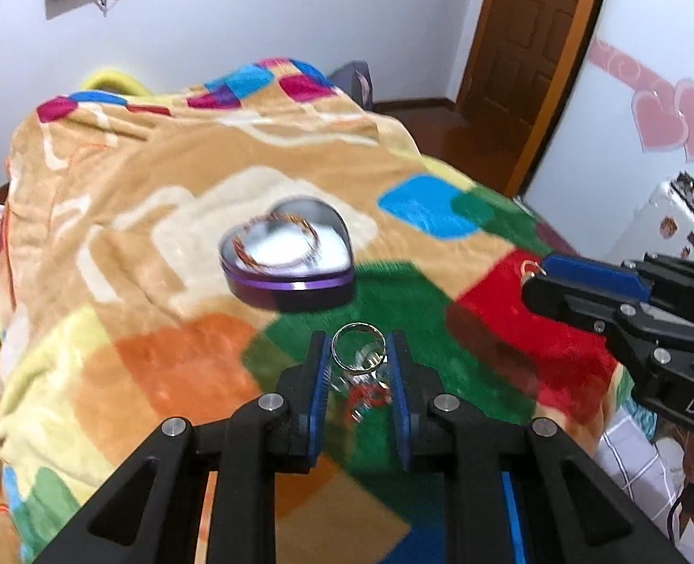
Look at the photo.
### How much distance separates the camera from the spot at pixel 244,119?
The camera is 575 mm from the spot at pixel 244,119.

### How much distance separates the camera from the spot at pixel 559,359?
The camera is 209 mm from the spot at pixel 559,359.

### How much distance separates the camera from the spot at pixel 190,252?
The camera is 256 mm from the spot at pixel 190,252.

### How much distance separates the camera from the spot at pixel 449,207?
The camera is 321 mm from the spot at pixel 449,207.

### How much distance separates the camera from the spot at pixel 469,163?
The camera is 1555 mm from the spot at pixel 469,163.

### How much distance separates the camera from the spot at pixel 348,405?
The camera is 184 mm from the spot at pixel 348,405.

